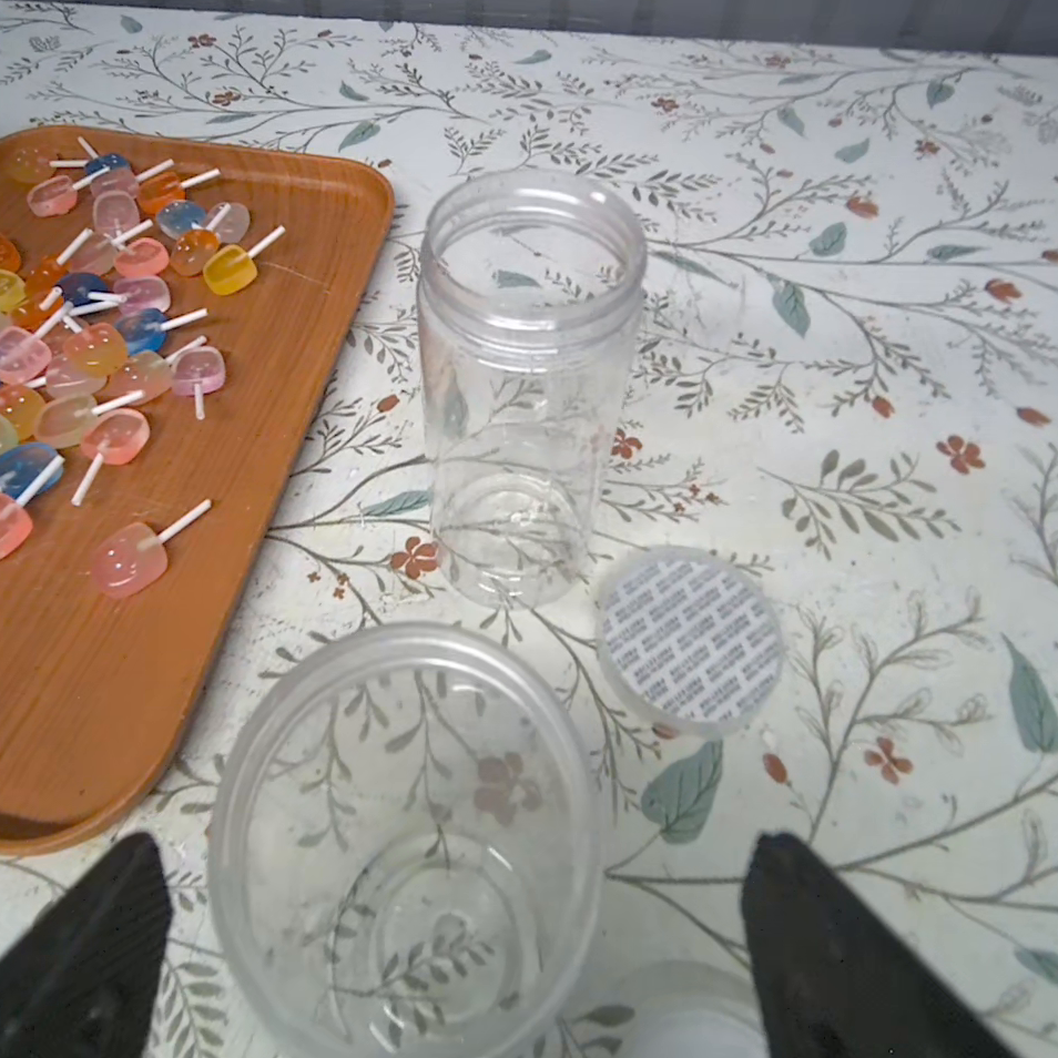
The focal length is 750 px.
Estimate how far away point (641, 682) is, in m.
0.216
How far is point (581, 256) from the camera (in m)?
0.181
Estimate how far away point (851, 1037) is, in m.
0.072
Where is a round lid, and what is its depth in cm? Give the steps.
Pixel: (692, 637)
Opposite edges: (598, 643), (785, 643)
Apparent size = 785 − 598 = 187 px
True size ≈ 5.6 cm
Depth = focal length × true size ÷ apparent size = 750 × 5.6 ÷ 187 = 22.5 cm
